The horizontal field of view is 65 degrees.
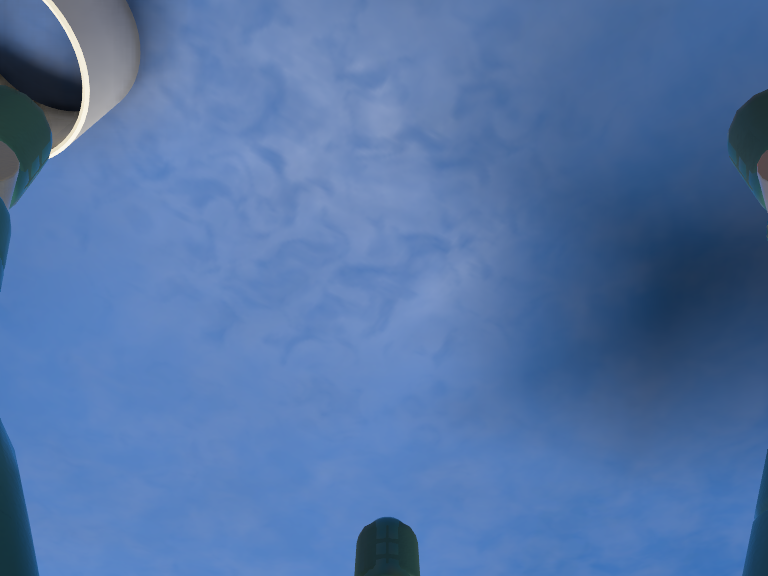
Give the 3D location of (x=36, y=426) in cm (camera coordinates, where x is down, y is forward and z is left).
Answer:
(10.9, 47.7, 27.3)

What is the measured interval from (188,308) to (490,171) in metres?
0.22

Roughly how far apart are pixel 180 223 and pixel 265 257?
56 millimetres

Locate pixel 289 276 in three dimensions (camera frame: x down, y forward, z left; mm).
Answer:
(-8, 401, 62)

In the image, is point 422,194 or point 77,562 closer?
point 422,194

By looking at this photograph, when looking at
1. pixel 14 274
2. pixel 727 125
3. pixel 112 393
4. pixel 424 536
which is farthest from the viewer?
pixel 424 536

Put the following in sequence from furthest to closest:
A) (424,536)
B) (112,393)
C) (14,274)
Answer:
(424,536)
(112,393)
(14,274)

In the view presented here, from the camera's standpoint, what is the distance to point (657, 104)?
33.9cm

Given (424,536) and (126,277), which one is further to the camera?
(424,536)

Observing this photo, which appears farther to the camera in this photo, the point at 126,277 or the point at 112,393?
the point at 112,393

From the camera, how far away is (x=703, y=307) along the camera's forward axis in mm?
413

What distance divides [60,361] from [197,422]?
108 mm

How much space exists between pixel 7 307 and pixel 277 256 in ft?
0.63

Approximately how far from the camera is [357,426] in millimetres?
476

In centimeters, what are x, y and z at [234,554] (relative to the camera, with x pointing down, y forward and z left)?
(24.9, 56.7, 14.0)

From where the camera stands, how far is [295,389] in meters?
0.46

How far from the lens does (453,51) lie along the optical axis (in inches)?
12.75

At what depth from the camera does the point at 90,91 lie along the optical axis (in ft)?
0.88

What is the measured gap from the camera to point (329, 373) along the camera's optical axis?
1.464 feet

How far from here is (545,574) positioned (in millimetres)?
582

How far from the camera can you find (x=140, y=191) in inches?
14.51

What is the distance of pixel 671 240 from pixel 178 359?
1.134ft
